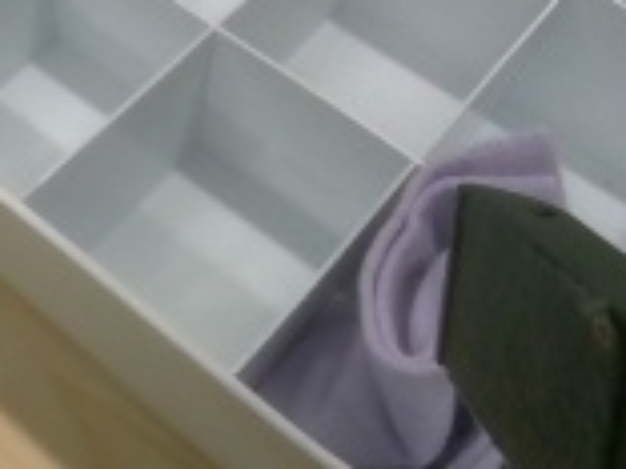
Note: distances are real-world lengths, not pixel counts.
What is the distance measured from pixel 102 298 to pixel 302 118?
0.082 m

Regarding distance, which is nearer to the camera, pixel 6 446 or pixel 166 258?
pixel 6 446

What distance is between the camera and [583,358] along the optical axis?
84 millimetres

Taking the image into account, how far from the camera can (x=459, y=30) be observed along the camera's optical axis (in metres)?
0.284

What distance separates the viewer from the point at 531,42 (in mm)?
252

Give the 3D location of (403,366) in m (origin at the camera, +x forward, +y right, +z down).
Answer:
(0.170, 0.016, 0.024)

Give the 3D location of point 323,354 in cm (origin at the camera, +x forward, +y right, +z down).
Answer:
(21.0, 0.1, 2.8)

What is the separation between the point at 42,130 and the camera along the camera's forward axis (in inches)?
10.24

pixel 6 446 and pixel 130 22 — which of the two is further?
pixel 130 22

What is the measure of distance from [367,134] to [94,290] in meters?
0.082

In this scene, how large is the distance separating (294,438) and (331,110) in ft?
0.303

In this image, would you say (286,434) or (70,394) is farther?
(70,394)

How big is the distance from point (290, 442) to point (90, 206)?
0.097 meters

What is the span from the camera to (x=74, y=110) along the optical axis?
0.265 meters

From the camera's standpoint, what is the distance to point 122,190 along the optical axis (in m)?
0.238

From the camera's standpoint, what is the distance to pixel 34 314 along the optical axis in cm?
23.5

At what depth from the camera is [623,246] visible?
0.278 metres

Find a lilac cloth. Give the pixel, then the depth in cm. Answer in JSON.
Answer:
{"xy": [395, 346], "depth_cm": 17.8}
